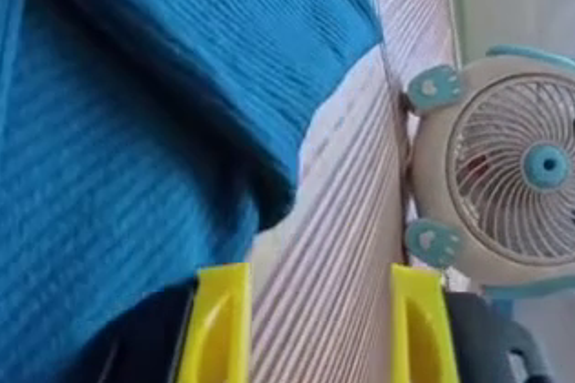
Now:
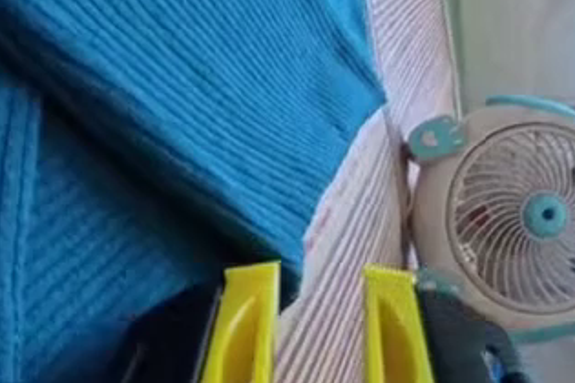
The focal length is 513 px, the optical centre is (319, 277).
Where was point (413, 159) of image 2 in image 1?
[412, 109]
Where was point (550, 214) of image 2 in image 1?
[551, 164]
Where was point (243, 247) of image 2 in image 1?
[235, 144]
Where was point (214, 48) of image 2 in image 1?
out of view
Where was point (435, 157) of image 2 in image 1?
[434, 106]
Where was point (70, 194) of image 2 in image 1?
[55, 69]
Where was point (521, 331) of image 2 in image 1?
[520, 283]
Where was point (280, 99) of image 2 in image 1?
[274, 12]
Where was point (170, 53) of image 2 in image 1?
out of view
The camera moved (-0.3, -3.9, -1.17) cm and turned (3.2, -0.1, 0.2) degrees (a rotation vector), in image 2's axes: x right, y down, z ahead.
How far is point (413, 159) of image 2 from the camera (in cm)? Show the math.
In image 1: (412, 109)
Lens distortion: too large to triangulate
Depth ≈ 90.4 cm
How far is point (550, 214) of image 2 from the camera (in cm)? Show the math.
In image 1: (551, 164)
Lens distortion: too large to triangulate
Depth ≈ 84.3 cm
